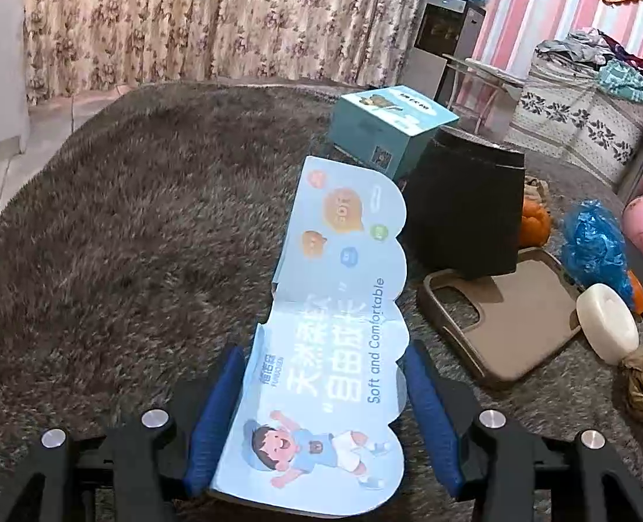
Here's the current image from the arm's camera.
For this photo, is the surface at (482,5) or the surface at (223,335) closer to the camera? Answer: surface at (223,335)
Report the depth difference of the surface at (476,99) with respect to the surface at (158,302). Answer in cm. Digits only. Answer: 221.2
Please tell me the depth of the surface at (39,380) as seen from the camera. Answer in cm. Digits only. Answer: 9.9
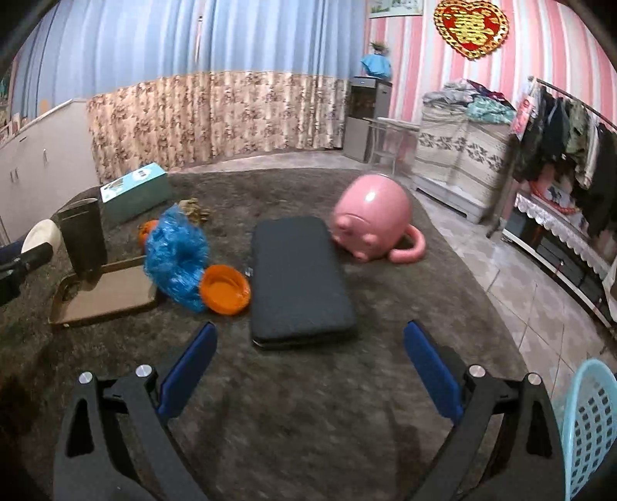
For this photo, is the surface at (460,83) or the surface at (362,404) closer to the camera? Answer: surface at (362,404)
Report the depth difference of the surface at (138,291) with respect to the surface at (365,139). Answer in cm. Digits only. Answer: -219.8
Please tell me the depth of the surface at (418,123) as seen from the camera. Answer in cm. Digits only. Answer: 206.0
